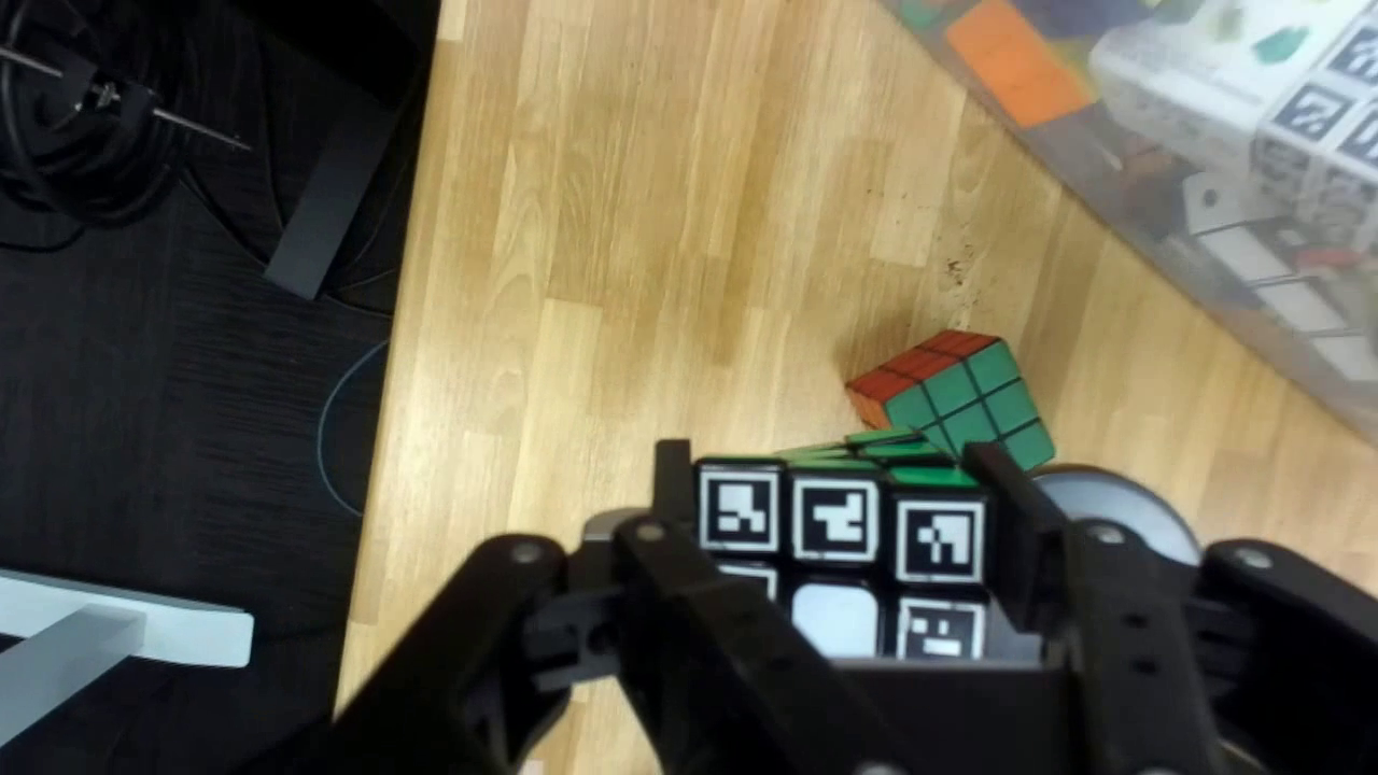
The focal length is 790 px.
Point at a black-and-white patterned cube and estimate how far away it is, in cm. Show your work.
Pixel: (940, 633)
Edges: (897, 627), (984, 633)
Apparent span = sqrt((984 - 897)^2 + (633 - 627)^2) = 87 px
Physical span ≈ 1.5 cm
Distance from the camera = focal length * physical span / apparent span = 790 * 1.5 / 87 = 13.6 cm
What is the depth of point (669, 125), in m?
0.345
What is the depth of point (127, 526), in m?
1.068
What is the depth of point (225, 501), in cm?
107.5
